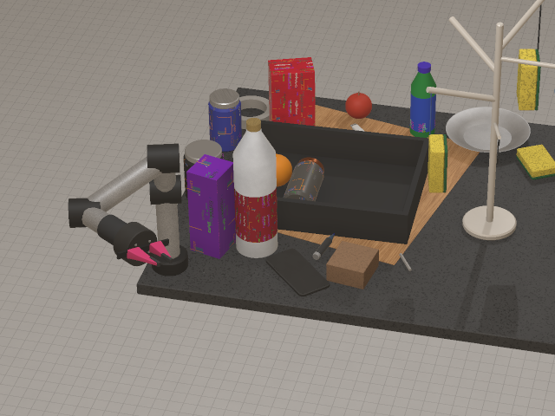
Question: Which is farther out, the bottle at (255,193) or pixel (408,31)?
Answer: pixel (408,31)

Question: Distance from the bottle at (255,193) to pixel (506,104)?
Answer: 7.1 feet

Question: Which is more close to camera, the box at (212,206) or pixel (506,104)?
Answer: the box at (212,206)

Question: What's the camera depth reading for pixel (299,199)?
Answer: 14.0 feet

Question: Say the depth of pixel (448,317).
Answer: 13.3 feet

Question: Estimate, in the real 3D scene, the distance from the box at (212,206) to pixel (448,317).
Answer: 1.8 feet

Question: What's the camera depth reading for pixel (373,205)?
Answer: 14.4 feet

